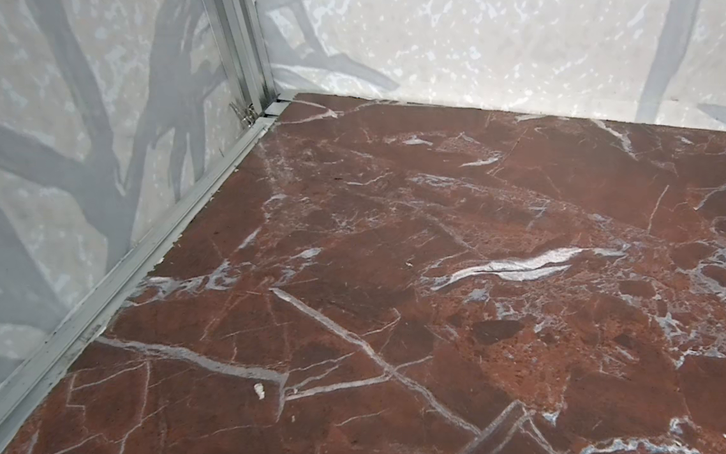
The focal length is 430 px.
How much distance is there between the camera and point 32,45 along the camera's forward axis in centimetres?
31.3

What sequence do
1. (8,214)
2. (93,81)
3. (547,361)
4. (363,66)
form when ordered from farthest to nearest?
1. (363,66)
2. (93,81)
3. (8,214)
4. (547,361)

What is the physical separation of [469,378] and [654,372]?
0.093 m

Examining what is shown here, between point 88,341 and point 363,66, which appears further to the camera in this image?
point 363,66

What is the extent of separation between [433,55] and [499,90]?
0.233 ft

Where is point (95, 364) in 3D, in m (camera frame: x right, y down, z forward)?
(-0.131, 0.067, 0.238)

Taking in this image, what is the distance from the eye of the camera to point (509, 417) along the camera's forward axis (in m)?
0.181

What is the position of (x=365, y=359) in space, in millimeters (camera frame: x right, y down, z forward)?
(2, 64, 216)

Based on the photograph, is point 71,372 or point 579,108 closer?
point 71,372

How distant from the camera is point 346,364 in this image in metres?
0.216

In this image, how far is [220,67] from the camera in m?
0.469

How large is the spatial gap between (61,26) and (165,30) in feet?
0.289

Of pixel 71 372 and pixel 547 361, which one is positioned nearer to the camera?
pixel 547 361

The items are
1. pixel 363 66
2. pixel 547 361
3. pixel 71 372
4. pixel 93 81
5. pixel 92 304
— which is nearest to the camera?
pixel 547 361

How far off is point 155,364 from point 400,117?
0.871ft

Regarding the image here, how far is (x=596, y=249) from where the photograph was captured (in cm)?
25.1

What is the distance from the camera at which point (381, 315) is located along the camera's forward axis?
0.774 feet

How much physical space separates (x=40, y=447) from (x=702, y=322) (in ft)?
1.073

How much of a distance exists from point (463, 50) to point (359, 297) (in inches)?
10.75

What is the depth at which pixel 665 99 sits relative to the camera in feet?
1.213

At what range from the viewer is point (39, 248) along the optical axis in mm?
321

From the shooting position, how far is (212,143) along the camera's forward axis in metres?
0.464

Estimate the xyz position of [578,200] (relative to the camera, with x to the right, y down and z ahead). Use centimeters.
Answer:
(15.4, -1.8, 28.8)
